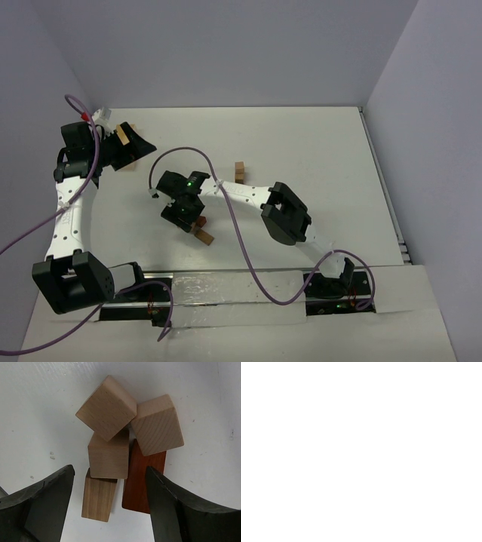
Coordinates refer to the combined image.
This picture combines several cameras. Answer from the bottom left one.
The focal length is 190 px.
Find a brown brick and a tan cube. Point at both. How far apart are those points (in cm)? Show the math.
Brown brick: pixel (98, 495), depth ≈ 18.3 cm
Tan cube: pixel (105, 409), depth ≈ 12.2 cm
Difference in the image plane ≈ 7.3 cm
Depth difference = 18.3 - 12.2 = 6.1 cm
Total distance = √(difference in the image plane² + depth difference²) = √(7.3² + 6.1²) = 9.5 cm
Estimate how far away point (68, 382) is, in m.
0.145
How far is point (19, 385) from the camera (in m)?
0.150
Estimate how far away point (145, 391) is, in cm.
14.3
